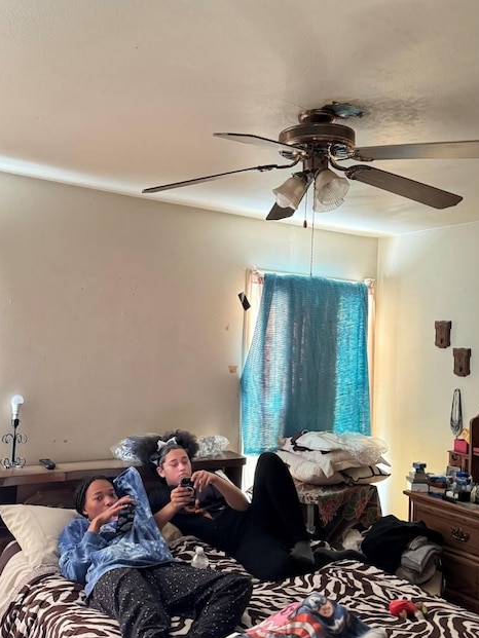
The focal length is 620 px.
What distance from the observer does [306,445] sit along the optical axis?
4.19 m

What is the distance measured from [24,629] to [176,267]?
92.9 inches

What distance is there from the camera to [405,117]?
2480 mm

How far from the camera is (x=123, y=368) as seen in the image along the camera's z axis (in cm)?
387

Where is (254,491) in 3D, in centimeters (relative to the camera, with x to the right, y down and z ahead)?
(8, 93, 335)

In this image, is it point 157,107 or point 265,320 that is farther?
point 265,320

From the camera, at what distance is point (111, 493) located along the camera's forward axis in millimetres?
3088

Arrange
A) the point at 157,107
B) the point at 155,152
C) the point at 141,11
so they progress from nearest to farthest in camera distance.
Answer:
the point at 141,11 < the point at 157,107 < the point at 155,152

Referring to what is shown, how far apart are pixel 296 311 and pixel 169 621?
8.77 ft

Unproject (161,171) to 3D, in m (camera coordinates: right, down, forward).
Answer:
(-0.43, -0.81, 3.35)

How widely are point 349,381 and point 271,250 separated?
1.20 m

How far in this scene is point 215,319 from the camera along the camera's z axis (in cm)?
430

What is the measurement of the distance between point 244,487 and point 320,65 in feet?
10.1

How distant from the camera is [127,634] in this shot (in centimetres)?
211

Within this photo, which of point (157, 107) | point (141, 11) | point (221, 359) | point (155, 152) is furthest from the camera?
point (221, 359)

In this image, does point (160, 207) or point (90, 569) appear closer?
point (90, 569)

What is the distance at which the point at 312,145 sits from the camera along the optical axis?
232 cm

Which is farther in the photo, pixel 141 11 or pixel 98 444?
pixel 98 444

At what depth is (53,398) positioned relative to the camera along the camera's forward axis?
3597 millimetres

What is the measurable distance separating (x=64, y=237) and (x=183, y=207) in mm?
883

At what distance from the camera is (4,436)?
134 inches

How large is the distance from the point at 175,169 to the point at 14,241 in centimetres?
102

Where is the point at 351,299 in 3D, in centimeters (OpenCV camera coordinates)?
(87, -15, 489)
